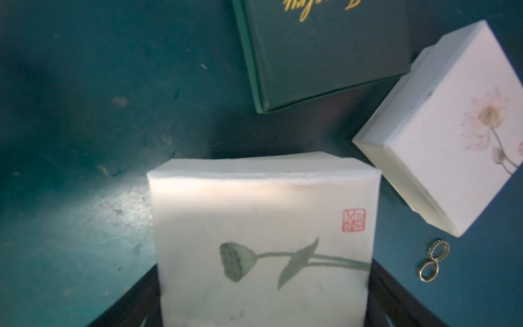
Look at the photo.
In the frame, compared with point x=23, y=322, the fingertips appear higher.
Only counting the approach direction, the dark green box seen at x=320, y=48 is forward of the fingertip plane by 4.0 centimetres.
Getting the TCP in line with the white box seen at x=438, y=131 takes 10.4 centimetres right and 5.3 centimetres up.
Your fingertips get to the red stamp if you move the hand 3.7 centimetres right, 3.7 centimetres up and 0.7 centimetres back.
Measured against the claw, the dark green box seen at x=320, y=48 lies right.
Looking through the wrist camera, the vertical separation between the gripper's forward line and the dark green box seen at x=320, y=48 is 9.3 centimetres up.
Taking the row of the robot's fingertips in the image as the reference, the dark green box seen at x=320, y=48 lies above it.
